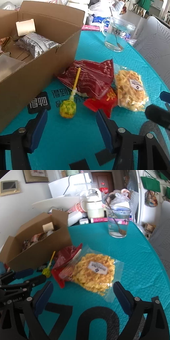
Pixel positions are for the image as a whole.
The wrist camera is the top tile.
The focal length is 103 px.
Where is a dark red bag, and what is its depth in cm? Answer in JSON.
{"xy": [87, 77], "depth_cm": 16.0}
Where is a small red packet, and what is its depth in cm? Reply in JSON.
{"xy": [102, 102], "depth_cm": 14.5}
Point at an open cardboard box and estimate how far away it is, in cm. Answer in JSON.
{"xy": [7, 94], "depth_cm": 9.5}
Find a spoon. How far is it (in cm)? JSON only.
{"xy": [115, 36], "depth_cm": 26.9}
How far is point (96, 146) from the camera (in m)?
0.129
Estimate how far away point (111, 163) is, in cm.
11.0
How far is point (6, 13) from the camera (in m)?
0.210
